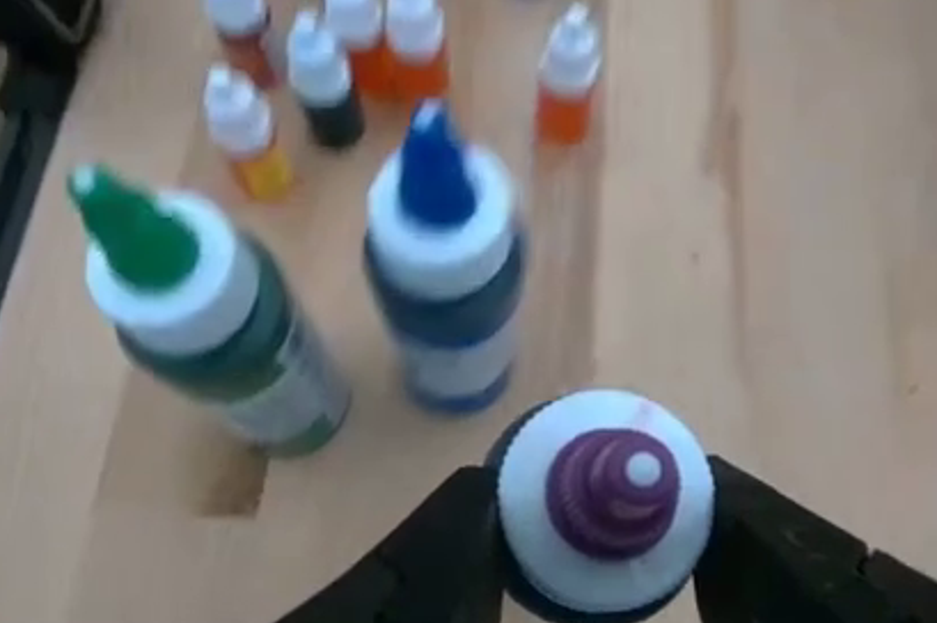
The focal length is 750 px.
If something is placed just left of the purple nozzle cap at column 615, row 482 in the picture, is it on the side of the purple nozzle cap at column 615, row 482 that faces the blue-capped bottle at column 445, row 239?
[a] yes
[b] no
[a]
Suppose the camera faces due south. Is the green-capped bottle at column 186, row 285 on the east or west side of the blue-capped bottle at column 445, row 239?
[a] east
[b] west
[a]
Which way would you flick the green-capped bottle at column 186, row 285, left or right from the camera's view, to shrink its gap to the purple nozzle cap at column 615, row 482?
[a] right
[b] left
[a]
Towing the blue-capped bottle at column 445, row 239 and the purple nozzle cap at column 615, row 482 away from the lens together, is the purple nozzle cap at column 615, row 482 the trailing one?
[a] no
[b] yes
[b]
